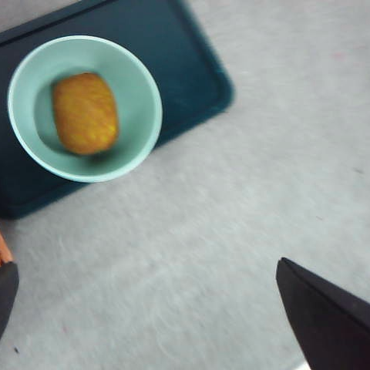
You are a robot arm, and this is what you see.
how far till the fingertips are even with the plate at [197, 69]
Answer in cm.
The fingertips would draw level with the plate at [197, 69] after a forward move of 28.7 centimetres.

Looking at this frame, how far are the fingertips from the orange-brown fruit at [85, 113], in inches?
Measured from the fingertips, the orange-brown fruit at [85, 113] is 8.1 inches away.

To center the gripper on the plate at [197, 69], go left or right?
With the gripper as reference, the plate at [197, 69] sits to the right.

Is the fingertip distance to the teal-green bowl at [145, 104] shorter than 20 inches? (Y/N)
Y

